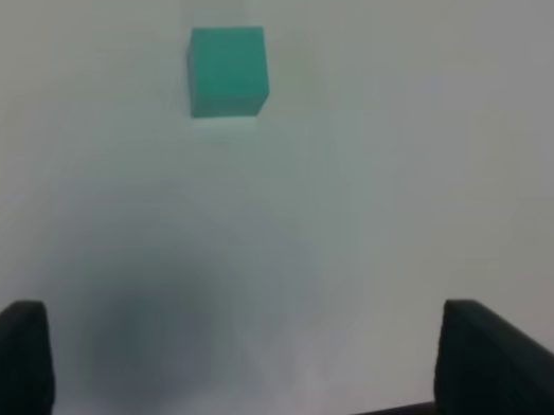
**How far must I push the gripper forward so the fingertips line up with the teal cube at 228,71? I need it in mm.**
The gripper's remaining advance to be level with the teal cube at 228,71 is 227 mm.

